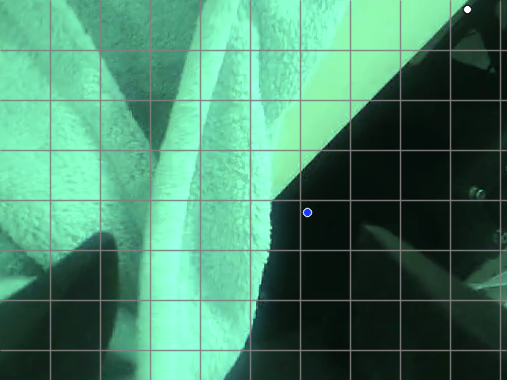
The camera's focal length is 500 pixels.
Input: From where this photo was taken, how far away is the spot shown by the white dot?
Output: 30.9 centimetres
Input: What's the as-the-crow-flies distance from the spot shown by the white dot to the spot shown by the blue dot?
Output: 16.2 centimetres
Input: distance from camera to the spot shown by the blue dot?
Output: 28.9 centimetres
